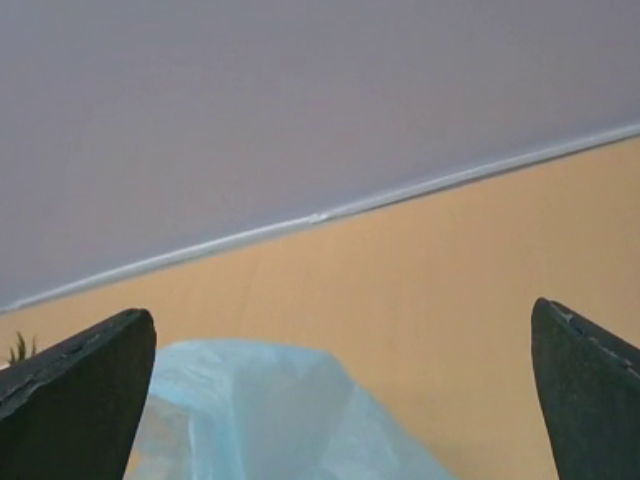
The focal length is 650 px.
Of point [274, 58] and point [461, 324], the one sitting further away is point [274, 58].
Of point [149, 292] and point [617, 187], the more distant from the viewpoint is point [149, 292].
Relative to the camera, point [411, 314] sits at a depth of 67.0 cm.
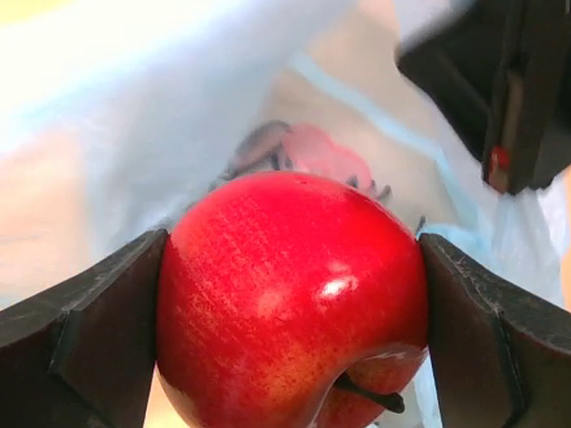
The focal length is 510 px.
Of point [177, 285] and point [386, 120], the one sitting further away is point [386, 120].
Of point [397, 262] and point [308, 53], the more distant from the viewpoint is point [308, 53].
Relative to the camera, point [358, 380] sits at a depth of 12.8 cm.
